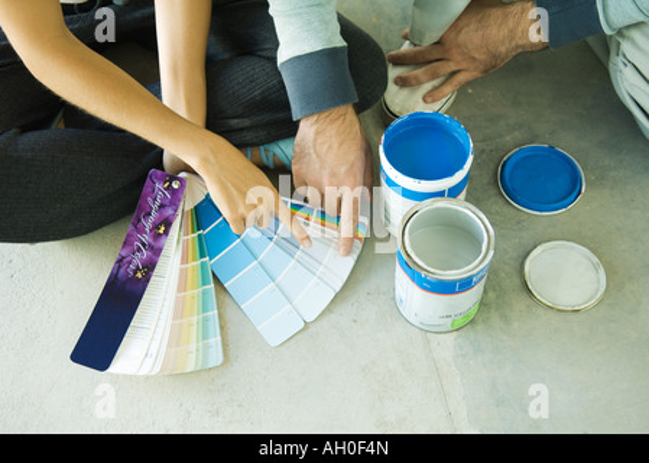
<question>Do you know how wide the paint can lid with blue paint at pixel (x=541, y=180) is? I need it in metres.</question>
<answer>0.102 m.</answer>
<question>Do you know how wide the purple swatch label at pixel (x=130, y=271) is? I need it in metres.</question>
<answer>0.042 m.</answer>
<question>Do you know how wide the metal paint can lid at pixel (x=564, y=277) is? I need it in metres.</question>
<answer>0.094 m.</answer>
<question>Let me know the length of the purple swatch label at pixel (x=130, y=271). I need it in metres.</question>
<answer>0.231 m.</answer>
